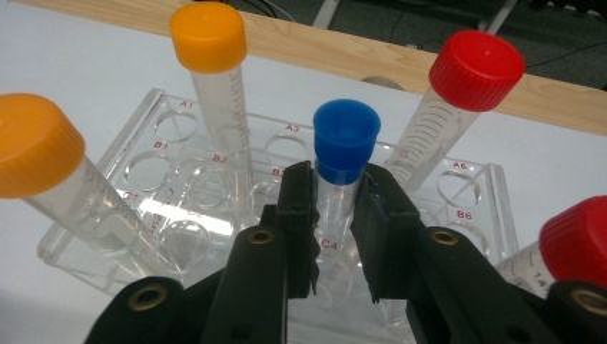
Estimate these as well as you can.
Input: The blue-capped tube at 347,136 or the surface at 434,221: which one is farther away from the camera?
Output: the surface at 434,221
Input: Quick one: depth of the surface at 493,141?
Output: approximately 0.242 m
Input: What's the additional depth of the surface at 533,30 compared with the surface at 477,39?
Output: approximately 1.456 m
Input: Kindly provide the distance between the blue-capped tube at 347,136 and the surface at 493,141.
Output: approximately 0.224 m
Input: From the camera, how far is the surface at 315,43?
Output: approximately 0.323 m
